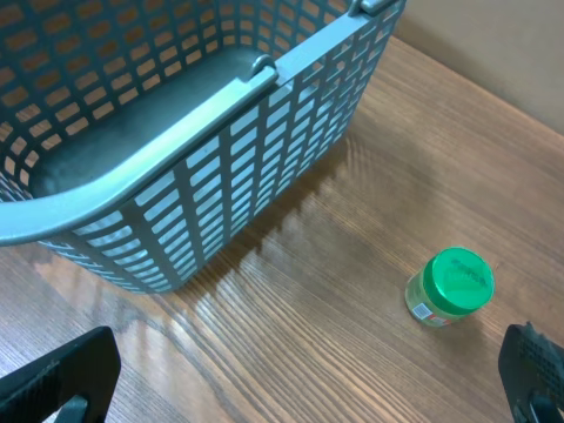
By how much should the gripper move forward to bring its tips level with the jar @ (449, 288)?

roughly 23.2 cm

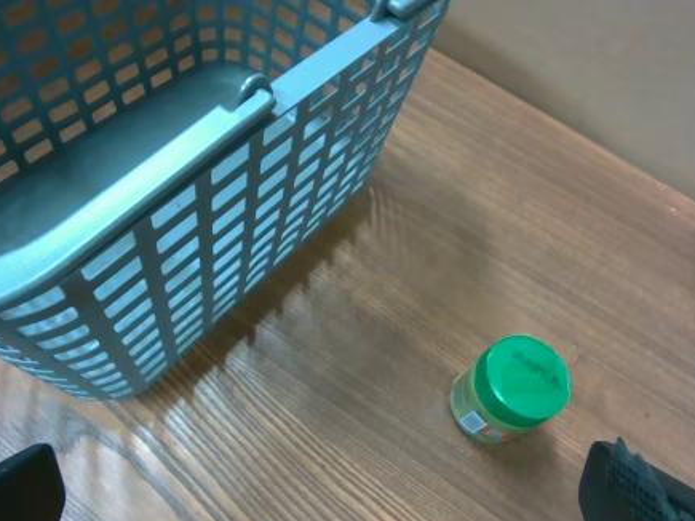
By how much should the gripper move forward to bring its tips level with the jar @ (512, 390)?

roughly 23.4 cm

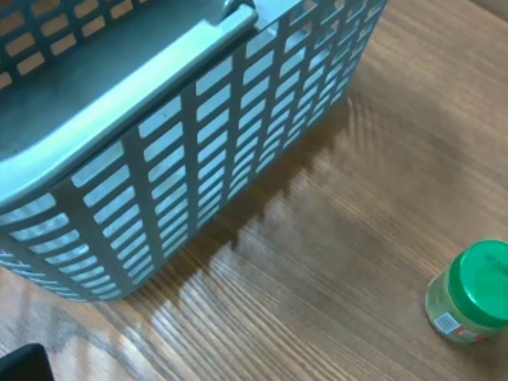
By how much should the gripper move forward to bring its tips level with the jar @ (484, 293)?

roughly 23.4 cm

